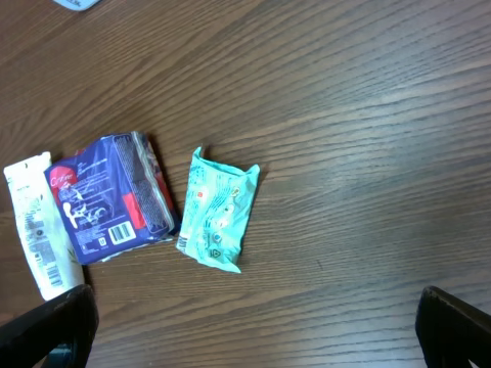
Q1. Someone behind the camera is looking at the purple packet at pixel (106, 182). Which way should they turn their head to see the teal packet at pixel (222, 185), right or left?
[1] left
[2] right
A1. [2] right

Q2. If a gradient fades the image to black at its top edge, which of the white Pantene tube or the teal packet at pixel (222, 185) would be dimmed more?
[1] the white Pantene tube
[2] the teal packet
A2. [2] the teal packet

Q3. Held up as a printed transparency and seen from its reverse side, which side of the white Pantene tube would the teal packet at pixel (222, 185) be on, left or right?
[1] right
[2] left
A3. [2] left

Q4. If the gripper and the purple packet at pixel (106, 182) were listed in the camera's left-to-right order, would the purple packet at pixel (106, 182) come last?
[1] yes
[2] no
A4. [2] no

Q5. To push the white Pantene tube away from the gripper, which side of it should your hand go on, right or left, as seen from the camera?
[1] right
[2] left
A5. [1] right

